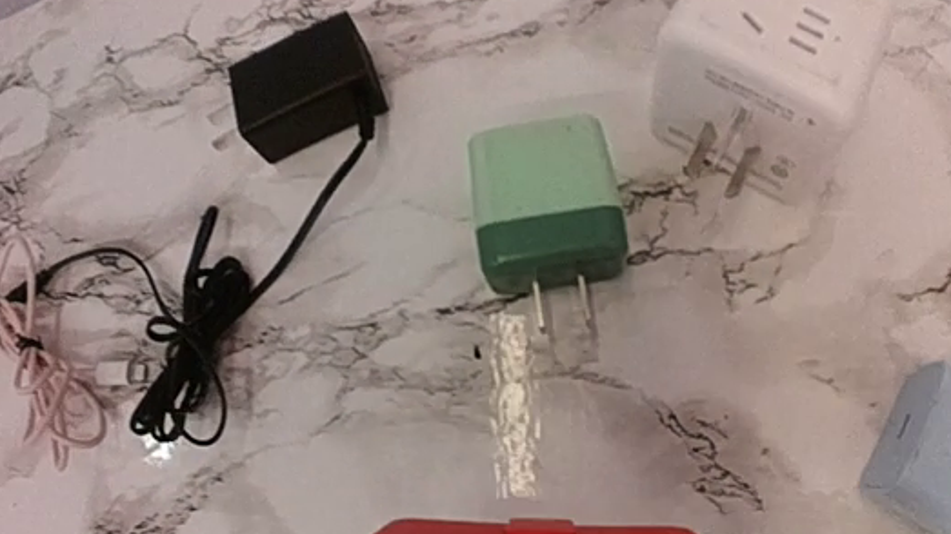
[request] To end up at the green cube at (x=550, y=213), should the white adapter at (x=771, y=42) be nudged left or right?
[reply] left
[request] Which way in the image, up or down, should the robot move the white adapter to put it at the green cube at (x=550, y=213)?
[reply] down
[request] Is the green cube at (x=550, y=213) narrow enough for the fingers, given they open to 0.028 metres?
[reply] no
